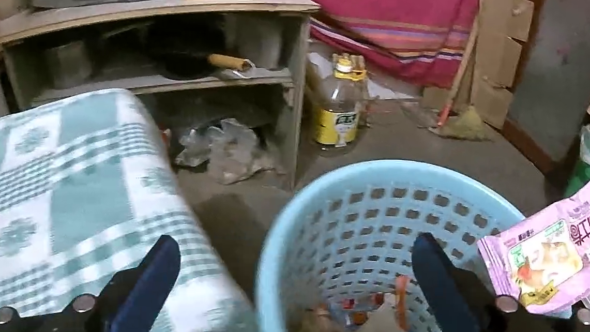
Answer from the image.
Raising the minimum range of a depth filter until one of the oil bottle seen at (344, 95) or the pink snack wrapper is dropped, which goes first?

the pink snack wrapper

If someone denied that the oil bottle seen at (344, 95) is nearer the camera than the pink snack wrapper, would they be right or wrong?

right

